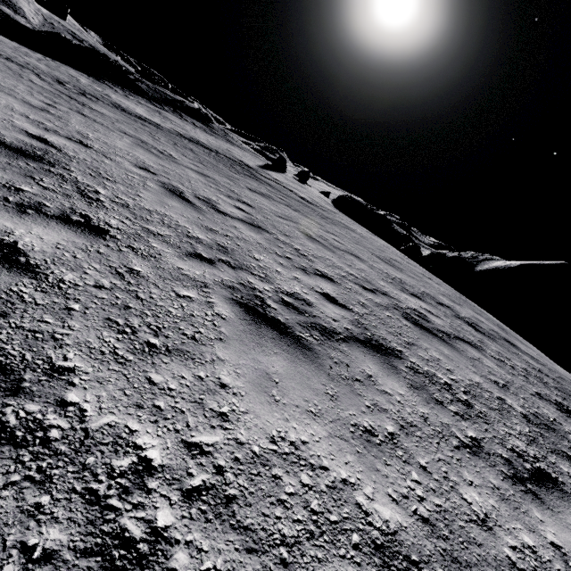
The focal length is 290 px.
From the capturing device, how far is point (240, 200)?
28.6ft

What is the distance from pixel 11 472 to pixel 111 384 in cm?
58

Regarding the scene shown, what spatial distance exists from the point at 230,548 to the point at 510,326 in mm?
22627

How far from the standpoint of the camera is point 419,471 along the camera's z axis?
2.37 meters

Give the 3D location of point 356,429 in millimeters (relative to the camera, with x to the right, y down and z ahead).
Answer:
(607, 1232, 2441)

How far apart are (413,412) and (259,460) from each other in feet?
6.71

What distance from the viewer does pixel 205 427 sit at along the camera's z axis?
180cm

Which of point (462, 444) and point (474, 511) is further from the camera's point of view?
point (462, 444)

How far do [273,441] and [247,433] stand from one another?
0.19 metres

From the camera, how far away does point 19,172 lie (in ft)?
11.7

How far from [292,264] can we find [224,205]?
281 cm

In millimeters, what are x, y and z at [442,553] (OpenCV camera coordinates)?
(1000, 1712, 1823)

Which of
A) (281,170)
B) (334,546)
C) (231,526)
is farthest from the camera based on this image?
(281,170)

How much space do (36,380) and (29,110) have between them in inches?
306

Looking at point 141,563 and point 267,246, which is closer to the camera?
point 141,563

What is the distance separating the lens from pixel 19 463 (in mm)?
1240

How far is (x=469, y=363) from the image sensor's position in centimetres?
541

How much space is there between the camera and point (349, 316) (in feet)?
15.3

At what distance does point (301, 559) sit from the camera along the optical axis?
56.2 inches

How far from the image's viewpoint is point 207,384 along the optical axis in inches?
82.7

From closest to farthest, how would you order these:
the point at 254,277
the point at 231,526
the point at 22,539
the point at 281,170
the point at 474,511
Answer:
the point at 22,539
the point at 231,526
the point at 474,511
the point at 254,277
the point at 281,170

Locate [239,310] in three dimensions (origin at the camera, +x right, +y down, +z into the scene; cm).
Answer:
(-52, 28, 323)

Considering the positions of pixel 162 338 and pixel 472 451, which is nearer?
pixel 162 338
